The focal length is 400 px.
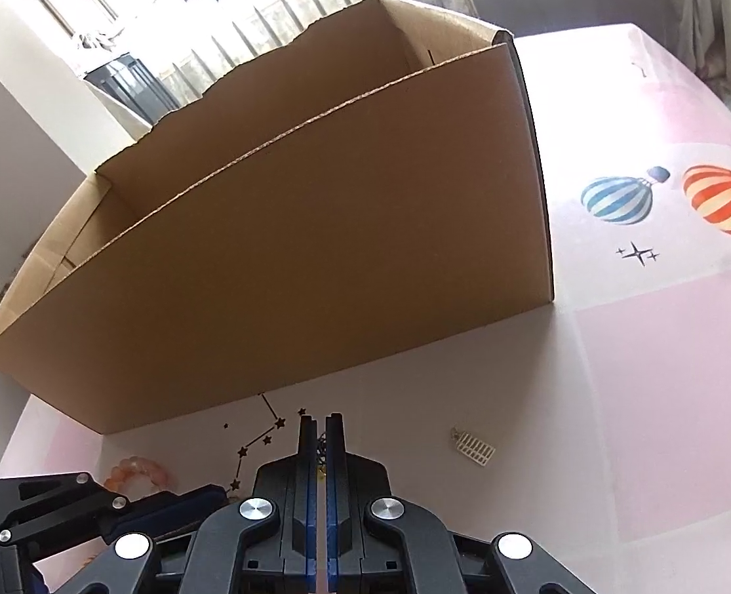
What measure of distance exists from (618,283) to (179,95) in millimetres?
2307

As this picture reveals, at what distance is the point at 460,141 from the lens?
3.89 inches

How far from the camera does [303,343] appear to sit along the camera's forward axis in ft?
0.531

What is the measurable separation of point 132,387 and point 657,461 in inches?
9.09

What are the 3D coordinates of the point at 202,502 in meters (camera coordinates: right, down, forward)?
(-0.068, 0.086, 0.145)

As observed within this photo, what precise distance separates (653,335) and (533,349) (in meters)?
0.052

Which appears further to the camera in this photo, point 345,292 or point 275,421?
point 275,421

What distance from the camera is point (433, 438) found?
144mm

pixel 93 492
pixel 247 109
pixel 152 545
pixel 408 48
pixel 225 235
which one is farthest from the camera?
pixel 247 109

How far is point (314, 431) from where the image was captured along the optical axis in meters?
0.109

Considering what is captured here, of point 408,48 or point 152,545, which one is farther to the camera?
point 408,48

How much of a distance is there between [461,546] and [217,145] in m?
0.292

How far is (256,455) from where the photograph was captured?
169 mm

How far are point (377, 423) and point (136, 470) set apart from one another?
15.0 cm

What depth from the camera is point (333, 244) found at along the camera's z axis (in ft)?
0.405

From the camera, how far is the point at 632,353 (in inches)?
5.11

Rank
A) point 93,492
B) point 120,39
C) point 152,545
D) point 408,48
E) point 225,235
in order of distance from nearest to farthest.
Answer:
point 152,545
point 225,235
point 93,492
point 408,48
point 120,39

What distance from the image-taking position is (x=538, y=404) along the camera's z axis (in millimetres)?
135

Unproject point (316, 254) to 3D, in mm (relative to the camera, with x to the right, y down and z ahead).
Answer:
(-15, -13, 126)

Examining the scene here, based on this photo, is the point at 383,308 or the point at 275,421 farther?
the point at 275,421

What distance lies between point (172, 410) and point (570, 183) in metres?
0.253

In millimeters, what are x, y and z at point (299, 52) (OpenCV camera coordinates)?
(-39, -161, 227)

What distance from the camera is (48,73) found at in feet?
2.407
